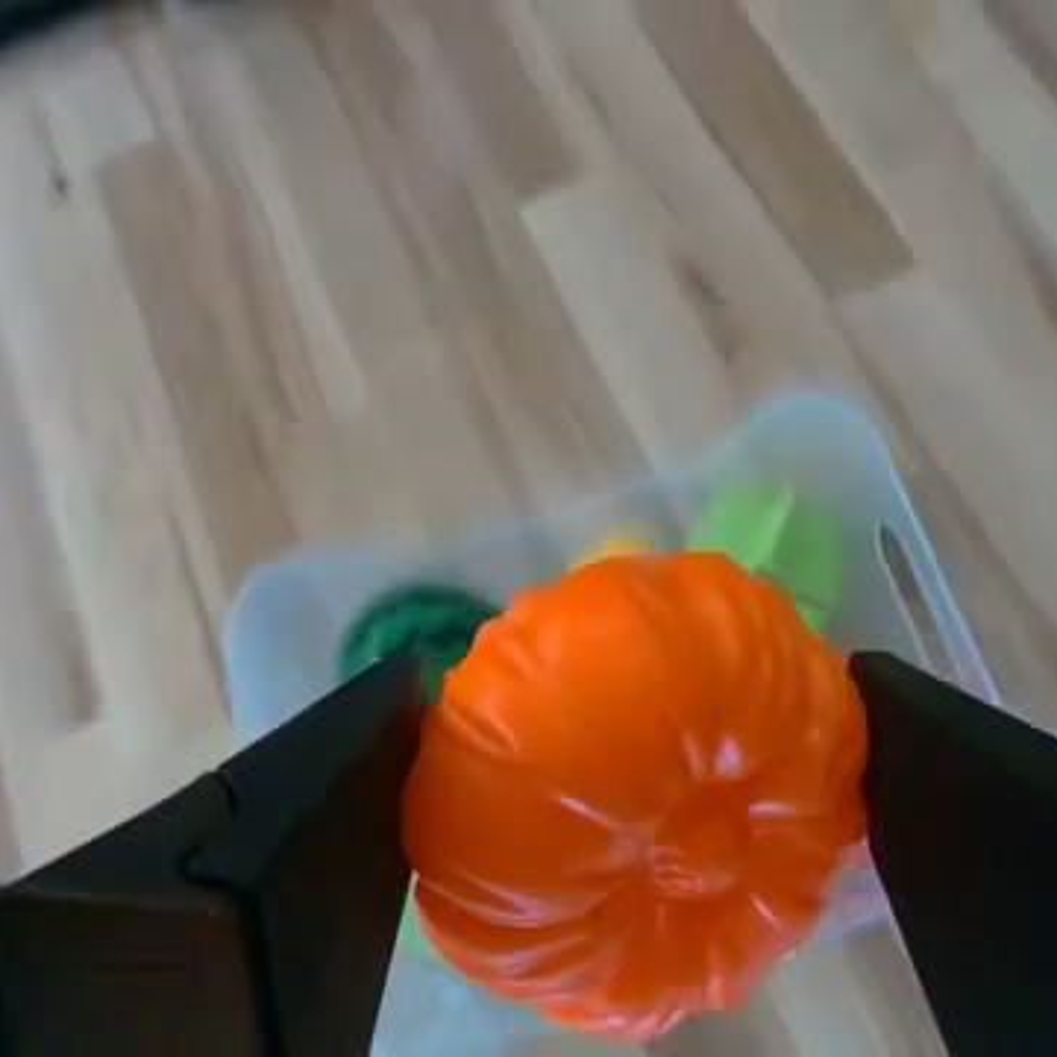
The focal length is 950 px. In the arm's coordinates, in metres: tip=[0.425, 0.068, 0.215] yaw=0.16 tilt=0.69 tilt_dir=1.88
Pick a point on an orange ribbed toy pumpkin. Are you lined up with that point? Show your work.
Orange ribbed toy pumpkin: pixel (632, 791)
Spot straight below the gripper: (655, 701)
Error right in the picture: about -0.002 m
Error up in the picture: about -0.011 m
Picture right, in the arm's axes = (cos(yaw), sin(yaw)) = (cos(0.16), sin(0.16)) = (0.987, 0.159)
Picture up, in the arm's axes = (-sin(yaw), cos(yaw)) = (-0.159, 0.987)
Move = error right * picture right + error up * picture up = -0.002 * (0.987, 0.159) + (-0.011) * (-0.159, 0.987) = (0.000, -0.011) m
Goal = tip + move = (0.425, 0.068) + (0.000, -0.011) = (0.425, 0.057) m
Length of the move = sqrt(0.000^2 + (-0.011)^2) = 0.011 m
Lined up (within 0.02 m)? 0.011 < 0.02, so yes
